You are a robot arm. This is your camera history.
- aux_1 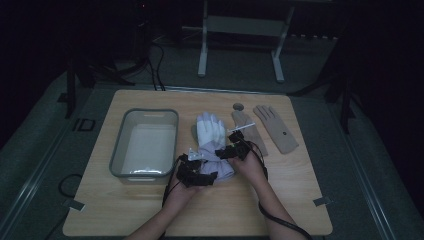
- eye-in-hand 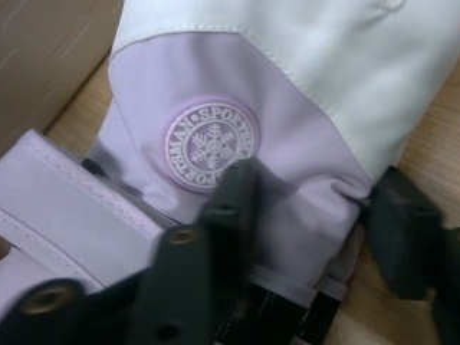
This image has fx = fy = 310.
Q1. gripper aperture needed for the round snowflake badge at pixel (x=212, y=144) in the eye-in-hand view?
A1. Side to side, the width of the round snowflake badge at pixel (x=212, y=144) in the eye-in-hand view is about 2.0 centimeters.

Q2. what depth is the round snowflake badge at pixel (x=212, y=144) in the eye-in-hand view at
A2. The picture puts the round snowflake badge at pixel (x=212, y=144) in the eye-in-hand view at a depth of 9.1 centimeters.

